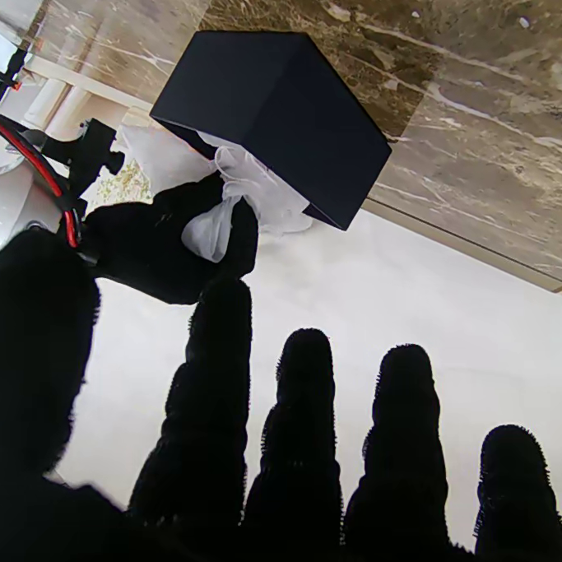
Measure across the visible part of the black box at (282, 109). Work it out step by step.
Physical size ≈ 17.2 cm
Endpoints: (184, 54), (382, 167)
Apparent size = sqrt((382 - 184)^2 + (167 - 54)^2) = 228 px
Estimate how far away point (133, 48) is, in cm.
46.9
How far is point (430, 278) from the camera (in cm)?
58.3
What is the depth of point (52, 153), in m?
0.30
